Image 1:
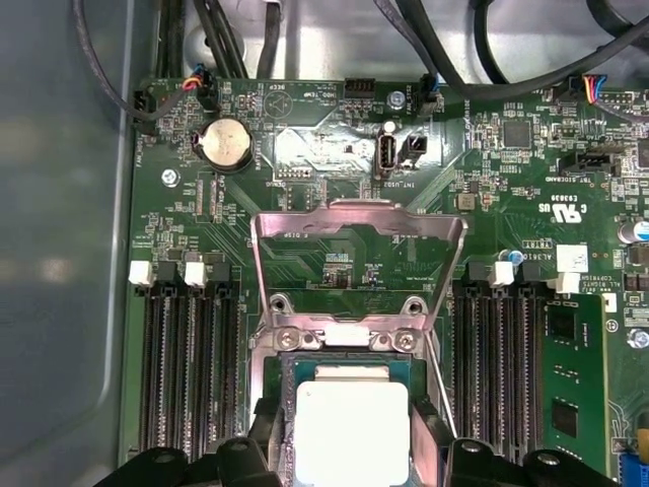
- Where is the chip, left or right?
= right
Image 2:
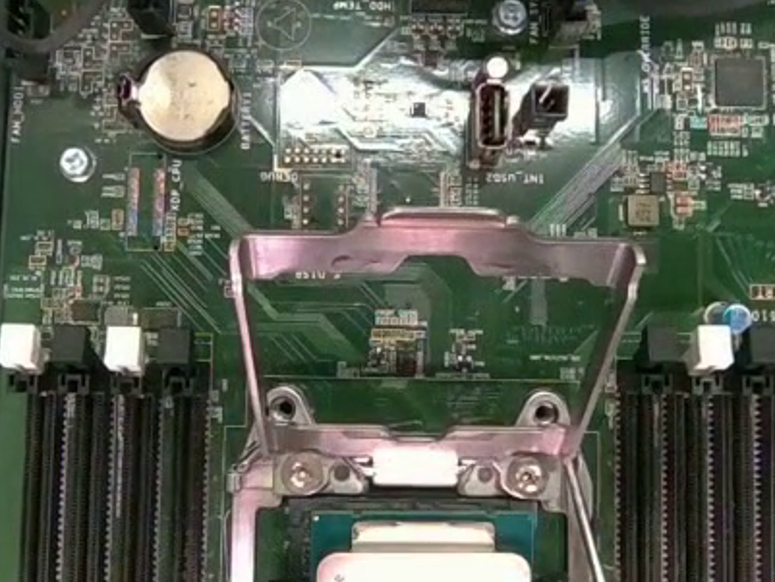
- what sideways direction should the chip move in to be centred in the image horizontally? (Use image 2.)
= left
